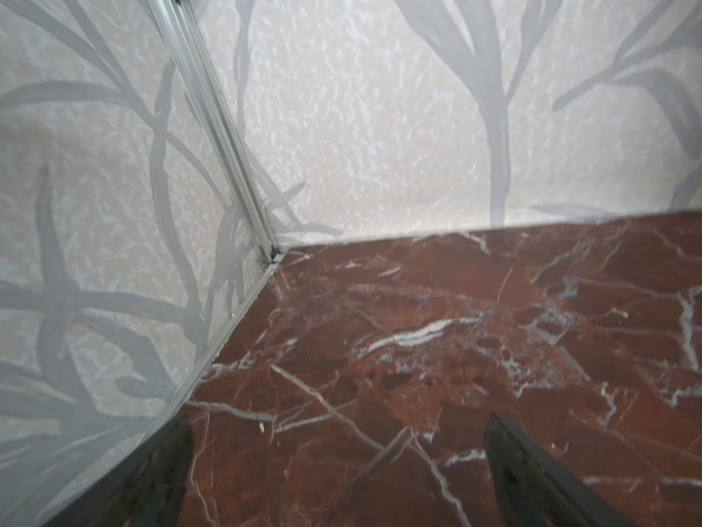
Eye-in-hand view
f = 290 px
Of pixel (563, 146) and pixel (674, 478), the camera is farther from pixel (563, 146).
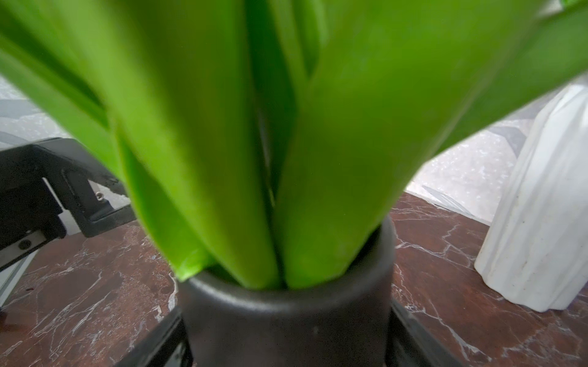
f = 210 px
Of pixel (212, 293) and pixel (531, 234), the camera is farther from pixel (531, 234).
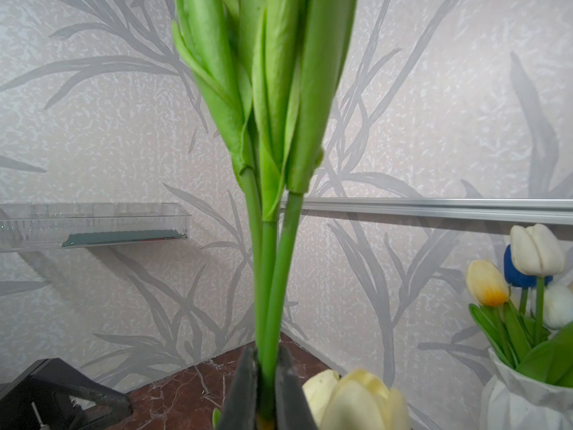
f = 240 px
Of pixel (544, 367) and pixel (398, 354), the camera is farther from pixel (398, 354).
